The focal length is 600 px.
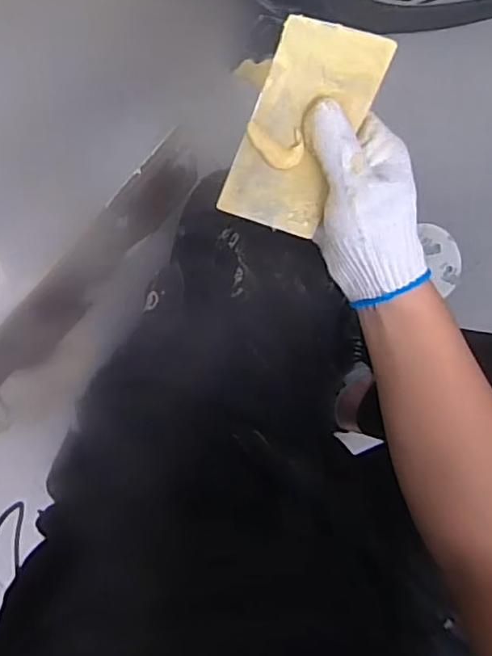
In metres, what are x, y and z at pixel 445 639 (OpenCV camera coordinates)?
(0.159, 0.247, 0.528)

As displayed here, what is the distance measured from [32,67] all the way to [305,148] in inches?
21.26

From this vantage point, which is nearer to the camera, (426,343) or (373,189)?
(373,189)

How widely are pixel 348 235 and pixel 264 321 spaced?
0.201m

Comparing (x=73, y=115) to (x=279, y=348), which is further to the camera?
(x=73, y=115)

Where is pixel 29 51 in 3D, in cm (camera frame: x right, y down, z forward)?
(-28.5, -36.4, 73.1)

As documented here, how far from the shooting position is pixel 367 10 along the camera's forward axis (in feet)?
2.460

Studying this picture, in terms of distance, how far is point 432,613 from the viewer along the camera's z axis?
53.7cm

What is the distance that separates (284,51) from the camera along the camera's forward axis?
355 millimetres

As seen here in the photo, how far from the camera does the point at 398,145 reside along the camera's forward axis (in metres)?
0.389

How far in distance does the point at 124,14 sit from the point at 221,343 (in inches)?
16.91

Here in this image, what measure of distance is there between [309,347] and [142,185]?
0.271m

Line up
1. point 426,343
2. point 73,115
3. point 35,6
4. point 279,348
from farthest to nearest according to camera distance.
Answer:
point 73,115, point 35,6, point 279,348, point 426,343

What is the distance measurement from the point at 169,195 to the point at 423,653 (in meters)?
0.415

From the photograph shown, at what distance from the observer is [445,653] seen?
0.523m

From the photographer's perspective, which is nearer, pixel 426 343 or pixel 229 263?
pixel 426 343

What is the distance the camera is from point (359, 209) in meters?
0.375

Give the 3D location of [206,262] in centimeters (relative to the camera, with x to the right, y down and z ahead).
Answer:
(-4.1, -6.8, 59.9)

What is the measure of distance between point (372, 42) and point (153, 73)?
435 mm

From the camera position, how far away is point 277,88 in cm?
36.3

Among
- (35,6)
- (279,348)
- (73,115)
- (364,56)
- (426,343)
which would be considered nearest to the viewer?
(364,56)

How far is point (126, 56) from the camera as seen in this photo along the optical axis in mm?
718

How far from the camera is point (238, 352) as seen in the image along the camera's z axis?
578 millimetres
